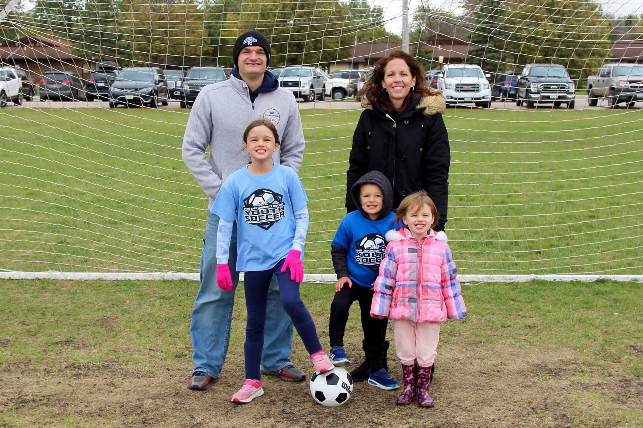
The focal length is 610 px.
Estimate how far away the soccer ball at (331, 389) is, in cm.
316.2
